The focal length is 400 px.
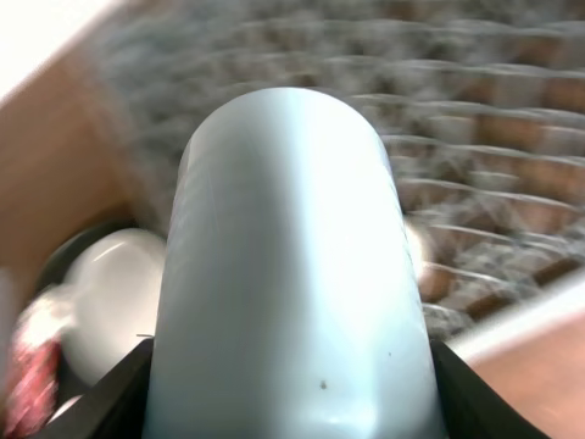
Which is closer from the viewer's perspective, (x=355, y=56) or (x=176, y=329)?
(x=176, y=329)

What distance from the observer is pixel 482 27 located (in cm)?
38.1

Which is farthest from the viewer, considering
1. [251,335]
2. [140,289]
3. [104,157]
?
[104,157]

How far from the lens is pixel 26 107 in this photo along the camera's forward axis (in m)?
0.639

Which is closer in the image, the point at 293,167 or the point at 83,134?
the point at 293,167

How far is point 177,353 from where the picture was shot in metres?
0.075

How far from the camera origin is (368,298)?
7.7 centimetres

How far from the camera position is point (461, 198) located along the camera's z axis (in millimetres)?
367

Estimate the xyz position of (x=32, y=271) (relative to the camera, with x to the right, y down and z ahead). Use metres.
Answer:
(-0.396, 0.079, 0.587)

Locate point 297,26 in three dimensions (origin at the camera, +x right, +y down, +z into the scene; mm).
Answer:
(6, -218, 445)

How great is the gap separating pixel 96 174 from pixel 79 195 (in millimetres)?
43

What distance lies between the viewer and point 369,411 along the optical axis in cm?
6.7

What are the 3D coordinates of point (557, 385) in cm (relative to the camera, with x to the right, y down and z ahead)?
(22.6, 14.2, 34.1)

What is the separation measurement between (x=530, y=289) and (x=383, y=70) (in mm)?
249

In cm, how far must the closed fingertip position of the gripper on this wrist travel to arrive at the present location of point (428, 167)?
32.7

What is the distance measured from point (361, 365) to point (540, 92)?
38.0cm

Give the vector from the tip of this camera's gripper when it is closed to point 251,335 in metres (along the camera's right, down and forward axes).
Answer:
(-0.004, -0.014, -0.025)

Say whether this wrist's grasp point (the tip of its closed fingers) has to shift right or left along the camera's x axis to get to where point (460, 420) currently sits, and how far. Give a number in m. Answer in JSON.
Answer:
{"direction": "right", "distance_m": 0.034}

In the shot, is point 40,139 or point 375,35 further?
point 40,139

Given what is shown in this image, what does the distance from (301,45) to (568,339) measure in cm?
38.7

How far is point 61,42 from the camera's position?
1.986ft

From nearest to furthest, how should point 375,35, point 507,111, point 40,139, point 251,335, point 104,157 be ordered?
1. point 251,335
2. point 507,111
3. point 375,35
4. point 104,157
5. point 40,139

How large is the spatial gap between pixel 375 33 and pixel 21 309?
2.040 ft

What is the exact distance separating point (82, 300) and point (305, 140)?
54.7 cm

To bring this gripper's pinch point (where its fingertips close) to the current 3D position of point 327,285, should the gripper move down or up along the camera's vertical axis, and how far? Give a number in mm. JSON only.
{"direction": "up", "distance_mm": 22}

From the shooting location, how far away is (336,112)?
0.102 m

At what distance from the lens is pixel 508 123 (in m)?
0.362
